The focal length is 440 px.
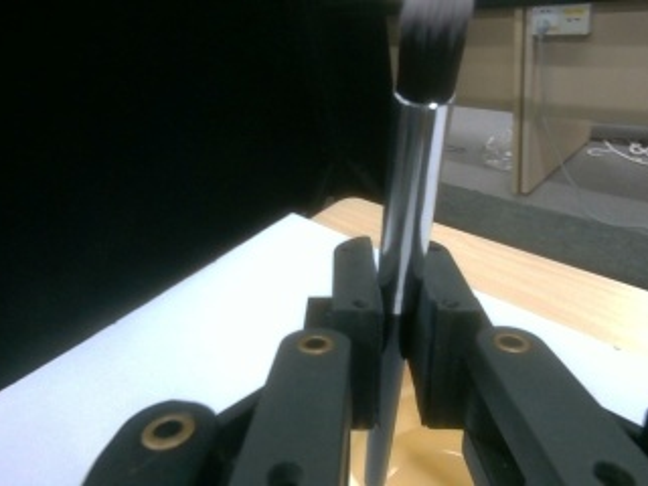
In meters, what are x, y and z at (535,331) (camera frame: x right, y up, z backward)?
(0.169, -0.071, -0.343)

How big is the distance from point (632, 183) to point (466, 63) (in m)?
0.809

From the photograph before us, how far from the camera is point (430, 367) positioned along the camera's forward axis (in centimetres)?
7.7

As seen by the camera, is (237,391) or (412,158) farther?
(237,391)

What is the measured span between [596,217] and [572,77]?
50.3 cm

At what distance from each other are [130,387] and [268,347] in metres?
0.122

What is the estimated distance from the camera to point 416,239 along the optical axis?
0.079m

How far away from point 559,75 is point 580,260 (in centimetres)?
62.1

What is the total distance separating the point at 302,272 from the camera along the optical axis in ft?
1.551

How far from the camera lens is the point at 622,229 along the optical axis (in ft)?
4.793

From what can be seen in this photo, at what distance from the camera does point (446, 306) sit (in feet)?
0.245

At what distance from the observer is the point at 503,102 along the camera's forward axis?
1.592 m

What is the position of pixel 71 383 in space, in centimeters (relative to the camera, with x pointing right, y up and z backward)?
(-22.6, -12.7, -40.6)

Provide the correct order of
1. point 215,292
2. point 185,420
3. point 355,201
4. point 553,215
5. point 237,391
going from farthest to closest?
1. point 553,215
2. point 355,201
3. point 215,292
4. point 237,391
5. point 185,420

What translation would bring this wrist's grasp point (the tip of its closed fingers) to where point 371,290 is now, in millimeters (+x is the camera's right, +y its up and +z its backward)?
(-6, -2, 30)

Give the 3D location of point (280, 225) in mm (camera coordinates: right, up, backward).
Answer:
(-54, 22, -559)

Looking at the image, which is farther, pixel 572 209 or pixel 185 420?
pixel 572 209

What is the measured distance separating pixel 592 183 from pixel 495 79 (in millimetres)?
598

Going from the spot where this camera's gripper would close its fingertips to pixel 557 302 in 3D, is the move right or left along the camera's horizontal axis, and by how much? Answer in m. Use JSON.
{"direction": "right", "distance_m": 0.196}

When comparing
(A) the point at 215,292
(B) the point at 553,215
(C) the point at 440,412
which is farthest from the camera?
(B) the point at 553,215

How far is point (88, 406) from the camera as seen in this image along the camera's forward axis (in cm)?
38.1

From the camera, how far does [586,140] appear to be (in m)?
1.961

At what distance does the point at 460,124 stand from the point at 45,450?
2422mm

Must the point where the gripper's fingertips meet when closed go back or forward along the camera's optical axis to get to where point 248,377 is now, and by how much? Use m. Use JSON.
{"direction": "forward", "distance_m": 0.259}

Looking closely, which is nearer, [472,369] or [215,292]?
[472,369]

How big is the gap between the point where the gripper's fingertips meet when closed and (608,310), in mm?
349

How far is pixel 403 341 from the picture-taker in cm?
8.9
